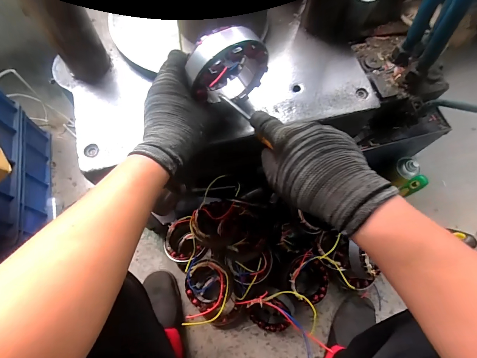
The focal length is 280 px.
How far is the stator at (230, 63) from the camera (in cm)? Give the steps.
Opposite edges: (185, 66), (267, 66)
Physical size ≈ 11.0 cm
Apparent size = 267 - 185 = 82 px
Depth = focal length · physical size / apparent size = 280 · 11.0 / 82 = 37.6 cm
